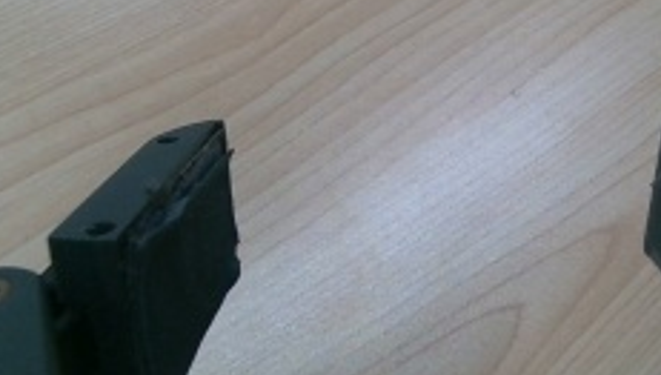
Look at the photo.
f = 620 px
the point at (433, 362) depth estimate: 16.0 centimeters
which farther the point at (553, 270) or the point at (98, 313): the point at (553, 270)
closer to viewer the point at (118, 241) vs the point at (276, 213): the point at (118, 241)
